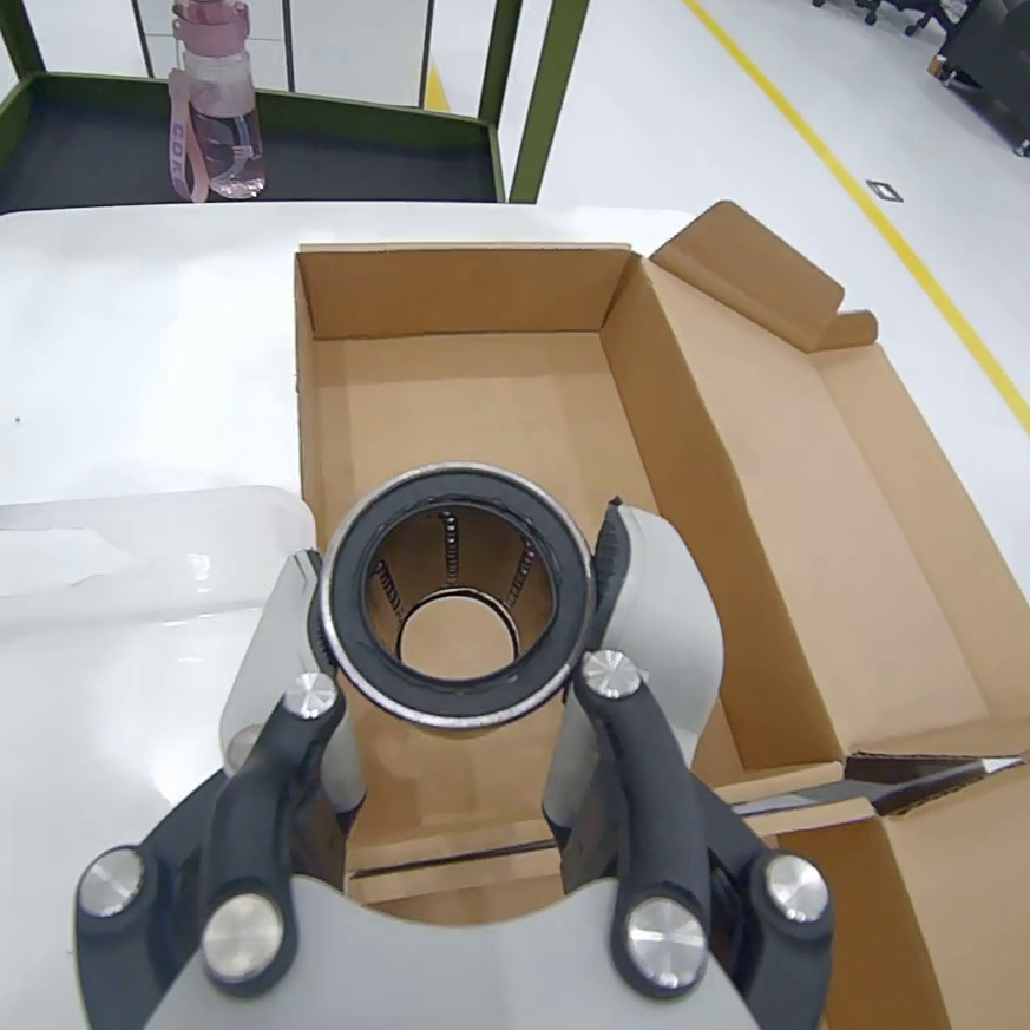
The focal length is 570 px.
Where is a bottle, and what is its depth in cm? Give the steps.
Pixel: (212, 79)
Endpoints: (171, 93), (253, 89)
Span in pixels = √((253 - 171)² + (93 - 89)²) = 82 px
Real span ≈ 9.2 cm
Distance from the camera = focal length × real span / span in pixels = 570 × 9.2 / 82 = 64.0 cm
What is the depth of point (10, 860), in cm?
23.4
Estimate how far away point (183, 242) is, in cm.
40.6
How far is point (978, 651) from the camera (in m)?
0.35
